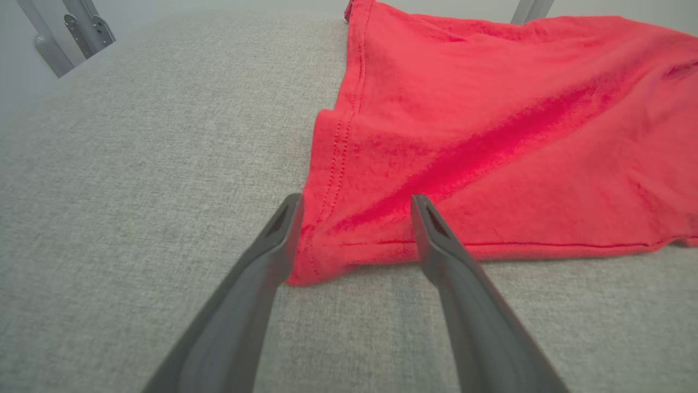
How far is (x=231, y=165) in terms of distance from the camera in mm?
145

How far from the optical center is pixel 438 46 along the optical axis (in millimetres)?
246

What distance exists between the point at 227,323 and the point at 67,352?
0.088 meters

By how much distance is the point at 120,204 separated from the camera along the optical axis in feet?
0.419

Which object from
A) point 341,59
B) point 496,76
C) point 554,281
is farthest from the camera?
point 341,59

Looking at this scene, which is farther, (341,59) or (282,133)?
(341,59)

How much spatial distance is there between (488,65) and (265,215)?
214 millimetres

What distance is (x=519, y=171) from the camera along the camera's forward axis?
0.129m

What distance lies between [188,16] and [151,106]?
0.200 meters

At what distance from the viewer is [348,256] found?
0.361ft

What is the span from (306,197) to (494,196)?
0.089 metres

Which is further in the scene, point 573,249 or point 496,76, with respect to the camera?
point 496,76

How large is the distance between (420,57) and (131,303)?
9.40 inches

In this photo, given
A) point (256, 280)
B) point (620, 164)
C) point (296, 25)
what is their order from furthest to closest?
point (296, 25) → point (620, 164) → point (256, 280)

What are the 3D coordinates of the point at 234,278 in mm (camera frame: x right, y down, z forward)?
(-30, 24, 68)

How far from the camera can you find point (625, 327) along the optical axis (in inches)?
4.09

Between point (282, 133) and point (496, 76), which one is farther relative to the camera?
point (496, 76)

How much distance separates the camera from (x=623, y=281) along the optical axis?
0.376 ft

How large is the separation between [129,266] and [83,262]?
0.022 metres

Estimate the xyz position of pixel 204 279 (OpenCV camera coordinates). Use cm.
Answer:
(-6.1, 3.9, 10.8)

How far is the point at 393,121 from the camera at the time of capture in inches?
6.29

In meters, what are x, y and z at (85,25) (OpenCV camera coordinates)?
(-0.651, -0.390, 0.607)

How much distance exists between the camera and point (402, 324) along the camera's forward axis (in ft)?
0.337
